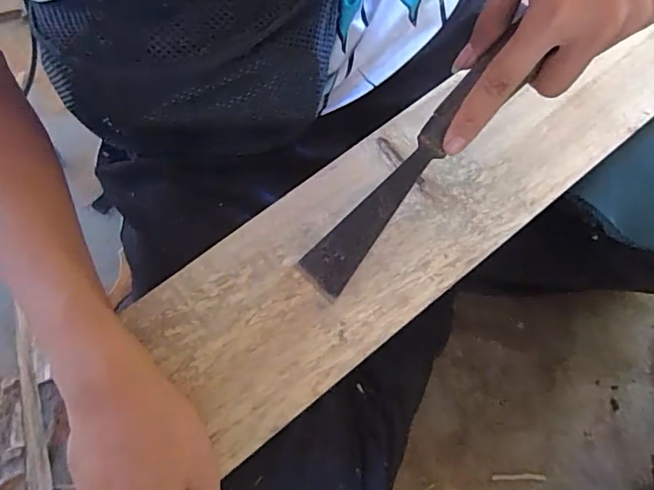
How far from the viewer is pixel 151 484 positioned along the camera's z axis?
276 mm

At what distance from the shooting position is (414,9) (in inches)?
15.65

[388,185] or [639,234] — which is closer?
[388,185]

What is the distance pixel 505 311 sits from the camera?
1.997 ft

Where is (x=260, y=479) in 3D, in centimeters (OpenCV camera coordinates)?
(-4.4, 15.3, 34.2)

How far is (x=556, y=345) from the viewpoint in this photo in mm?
603

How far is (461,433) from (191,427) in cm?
38.4

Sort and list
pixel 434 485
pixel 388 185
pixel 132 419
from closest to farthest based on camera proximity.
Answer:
pixel 132 419, pixel 388 185, pixel 434 485

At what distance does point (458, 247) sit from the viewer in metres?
0.352

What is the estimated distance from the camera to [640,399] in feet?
1.903

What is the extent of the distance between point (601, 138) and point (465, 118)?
0.163 m

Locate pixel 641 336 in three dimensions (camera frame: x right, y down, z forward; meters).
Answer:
(0.368, 0.105, 0.601)

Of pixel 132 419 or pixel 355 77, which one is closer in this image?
pixel 132 419

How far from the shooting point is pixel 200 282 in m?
0.331

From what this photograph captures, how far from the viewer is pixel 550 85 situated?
0.918ft

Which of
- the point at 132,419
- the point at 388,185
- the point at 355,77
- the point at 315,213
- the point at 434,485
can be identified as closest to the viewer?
the point at 132,419

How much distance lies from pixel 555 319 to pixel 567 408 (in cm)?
9.8

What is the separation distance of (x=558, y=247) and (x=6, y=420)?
2.071ft

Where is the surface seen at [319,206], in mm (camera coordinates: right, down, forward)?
(-5, -28, 347)

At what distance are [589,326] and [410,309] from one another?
1.216 ft

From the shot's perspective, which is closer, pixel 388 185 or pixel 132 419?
pixel 132 419

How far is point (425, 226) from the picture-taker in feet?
1.158

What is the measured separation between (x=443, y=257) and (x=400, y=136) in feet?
0.305
